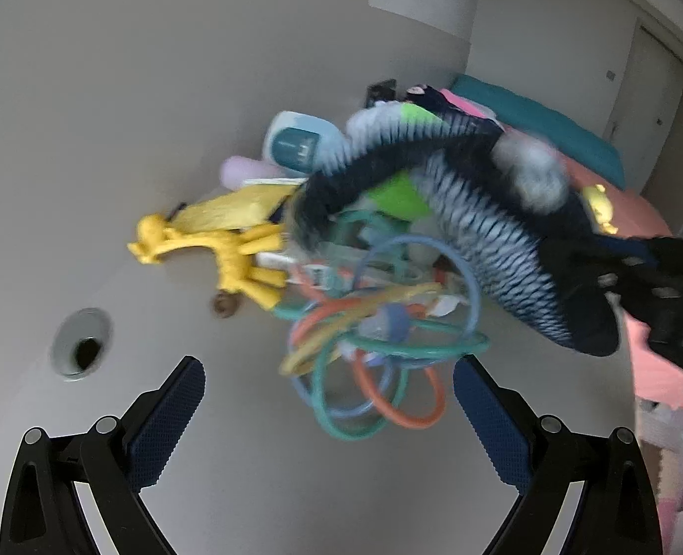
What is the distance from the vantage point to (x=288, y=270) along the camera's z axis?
0.219 m

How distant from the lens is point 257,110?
31.6 cm

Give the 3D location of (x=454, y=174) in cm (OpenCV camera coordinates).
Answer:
(4.7, -4.3, 11.6)

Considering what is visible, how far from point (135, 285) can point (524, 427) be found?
0.832 feet

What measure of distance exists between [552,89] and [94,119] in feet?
10.423

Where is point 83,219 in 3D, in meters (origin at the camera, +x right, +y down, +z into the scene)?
(-0.209, -0.050, 0.180)

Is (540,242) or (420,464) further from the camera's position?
(420,464)

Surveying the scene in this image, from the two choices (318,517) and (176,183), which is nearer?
(318,517)

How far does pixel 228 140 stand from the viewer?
300 millimetres

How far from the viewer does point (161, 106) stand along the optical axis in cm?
20.3

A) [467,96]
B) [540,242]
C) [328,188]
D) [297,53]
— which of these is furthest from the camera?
[467,96]

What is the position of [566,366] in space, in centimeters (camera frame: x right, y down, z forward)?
(18.1, 6.9, 18.7)

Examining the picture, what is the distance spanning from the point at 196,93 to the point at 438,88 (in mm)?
1354

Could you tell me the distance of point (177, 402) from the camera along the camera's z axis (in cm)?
8.3

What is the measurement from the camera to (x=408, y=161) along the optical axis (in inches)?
4.80

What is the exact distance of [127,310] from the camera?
0.608 ft

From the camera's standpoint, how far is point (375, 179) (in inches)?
4.97

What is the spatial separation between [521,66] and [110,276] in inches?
123.20

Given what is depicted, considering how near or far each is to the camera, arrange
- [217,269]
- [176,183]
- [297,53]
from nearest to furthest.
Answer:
[217,269] → [176,183] → [297,53]

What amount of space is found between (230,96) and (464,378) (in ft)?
1.076

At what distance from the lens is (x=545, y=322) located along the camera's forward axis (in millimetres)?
119

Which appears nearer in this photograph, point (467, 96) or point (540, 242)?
point (540, 242)

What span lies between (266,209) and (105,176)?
0.487 feet
